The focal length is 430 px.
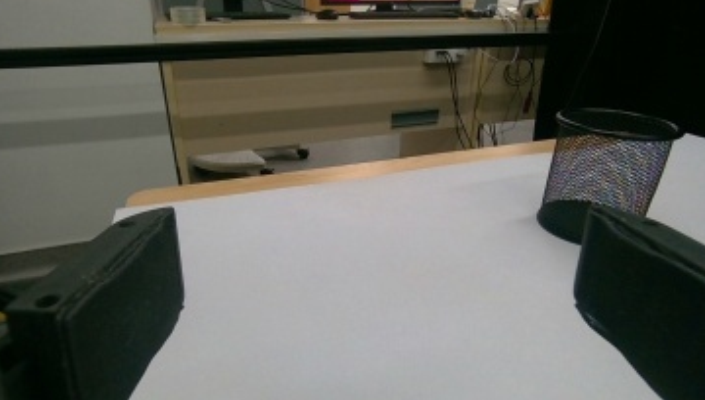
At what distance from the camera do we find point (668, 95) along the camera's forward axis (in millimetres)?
1409

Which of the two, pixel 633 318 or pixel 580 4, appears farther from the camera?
pixel 580 4

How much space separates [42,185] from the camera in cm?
125.6

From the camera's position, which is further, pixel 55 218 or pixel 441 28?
pixel 441 28

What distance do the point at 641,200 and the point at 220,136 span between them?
1.32m

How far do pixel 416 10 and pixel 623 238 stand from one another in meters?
1.93

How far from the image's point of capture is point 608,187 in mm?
343

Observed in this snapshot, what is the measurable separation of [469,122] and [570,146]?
58.50 inches

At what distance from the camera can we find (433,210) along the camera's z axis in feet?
1.38

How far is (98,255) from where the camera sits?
0.07 meters

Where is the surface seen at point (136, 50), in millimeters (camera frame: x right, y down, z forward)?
(-511, -353, 970)

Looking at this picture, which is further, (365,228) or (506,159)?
(506,159)

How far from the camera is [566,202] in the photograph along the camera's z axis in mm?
367

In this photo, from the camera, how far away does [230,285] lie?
303mm

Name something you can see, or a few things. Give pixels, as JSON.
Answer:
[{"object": "mesh cup", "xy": [608, 173]}]

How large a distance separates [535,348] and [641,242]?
0.668 ft

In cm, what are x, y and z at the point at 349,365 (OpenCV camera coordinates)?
(-0.2, 9.3, 23.9)

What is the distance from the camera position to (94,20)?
114.5 cm
